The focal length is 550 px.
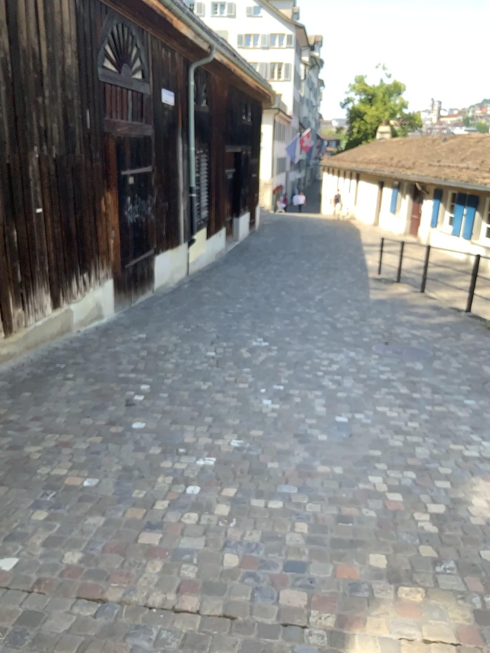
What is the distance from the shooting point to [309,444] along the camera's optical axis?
3.75 m

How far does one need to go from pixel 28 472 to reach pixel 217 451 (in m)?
1.15

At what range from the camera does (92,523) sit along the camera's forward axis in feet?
8.92

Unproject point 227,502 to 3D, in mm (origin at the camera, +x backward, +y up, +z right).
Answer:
(-2930, -948, -101)

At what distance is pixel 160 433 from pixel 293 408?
3.78 feet

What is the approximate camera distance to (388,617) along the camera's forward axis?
82.8 inches

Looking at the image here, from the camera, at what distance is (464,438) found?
3.93m

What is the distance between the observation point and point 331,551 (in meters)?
2.51

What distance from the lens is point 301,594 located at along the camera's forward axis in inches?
87.4

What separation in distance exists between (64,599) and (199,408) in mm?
2278

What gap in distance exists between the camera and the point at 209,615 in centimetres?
210

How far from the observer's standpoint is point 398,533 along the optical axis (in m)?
2.68

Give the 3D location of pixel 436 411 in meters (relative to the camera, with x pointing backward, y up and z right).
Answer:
(-4.50, -0.70, 1.56)

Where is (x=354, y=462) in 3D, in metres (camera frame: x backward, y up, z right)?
(-3.49, -0.87, 0.69)

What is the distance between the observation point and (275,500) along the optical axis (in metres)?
2.96

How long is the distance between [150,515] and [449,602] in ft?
4.71
